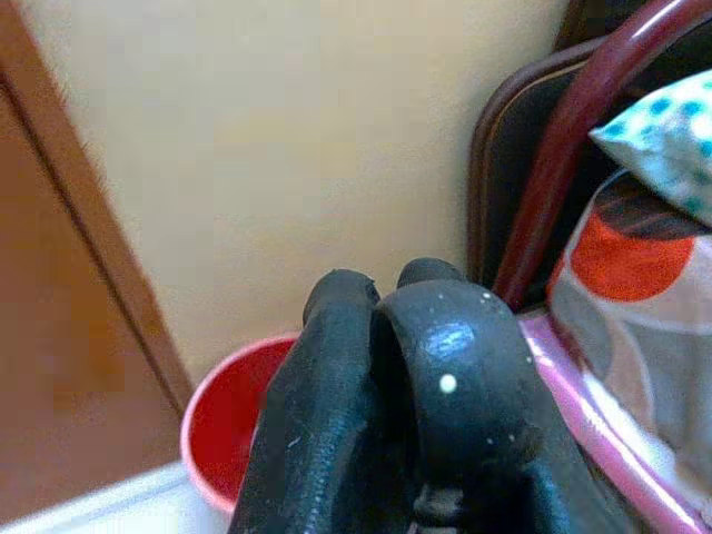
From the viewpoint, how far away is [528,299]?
0.62 meters

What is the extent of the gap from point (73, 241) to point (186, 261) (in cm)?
11.6

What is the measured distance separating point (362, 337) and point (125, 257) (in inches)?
19.84

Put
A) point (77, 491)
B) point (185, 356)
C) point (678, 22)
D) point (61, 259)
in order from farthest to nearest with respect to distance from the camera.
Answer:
point (77, 491), point (185, 356), point (61, 259), point (678, 22)

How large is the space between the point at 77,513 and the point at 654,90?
1.03m

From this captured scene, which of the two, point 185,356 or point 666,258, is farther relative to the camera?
point 185,356

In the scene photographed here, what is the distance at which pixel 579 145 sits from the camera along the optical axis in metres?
0.47

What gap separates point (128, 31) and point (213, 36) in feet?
0.22

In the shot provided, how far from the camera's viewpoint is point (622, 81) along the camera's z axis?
435mm

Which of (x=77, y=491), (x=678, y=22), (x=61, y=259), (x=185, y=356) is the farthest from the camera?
(x=77, y=491)

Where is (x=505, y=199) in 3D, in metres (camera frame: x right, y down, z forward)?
(0.188, -0.078, 0.575)

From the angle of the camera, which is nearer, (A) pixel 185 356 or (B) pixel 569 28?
(B) pixel 569 28

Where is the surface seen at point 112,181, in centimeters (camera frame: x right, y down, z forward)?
(-24.3, -7.8, 44.4)

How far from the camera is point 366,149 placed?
0.53 m

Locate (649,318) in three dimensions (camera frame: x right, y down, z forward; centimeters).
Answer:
(29.1, 5.8, 45.0)

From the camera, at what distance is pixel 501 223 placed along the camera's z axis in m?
0.60

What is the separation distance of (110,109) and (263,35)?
6.04 inches

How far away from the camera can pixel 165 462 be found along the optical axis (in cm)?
78.5

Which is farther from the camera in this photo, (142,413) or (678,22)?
(142,413)

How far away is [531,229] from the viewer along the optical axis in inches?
21.42

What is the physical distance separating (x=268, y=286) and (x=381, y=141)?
0.24 m

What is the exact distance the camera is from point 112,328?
563 mm

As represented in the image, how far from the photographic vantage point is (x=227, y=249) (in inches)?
21.48
